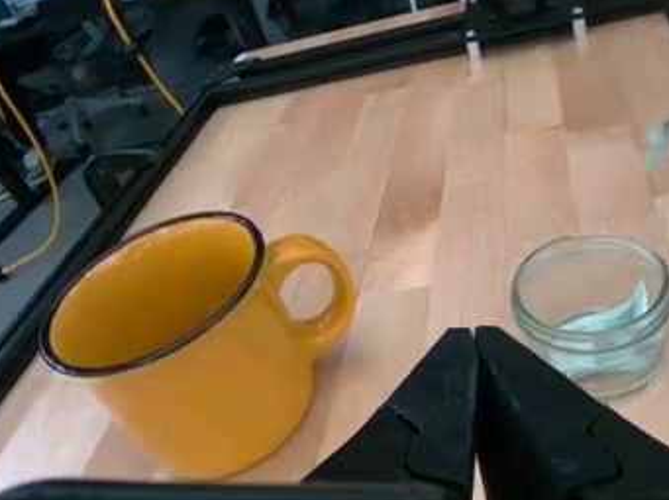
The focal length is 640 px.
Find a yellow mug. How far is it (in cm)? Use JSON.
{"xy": [195, 340], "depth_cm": 26.8}
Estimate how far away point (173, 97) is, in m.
2.242
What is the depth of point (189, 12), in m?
2.342
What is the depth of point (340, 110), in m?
0.664
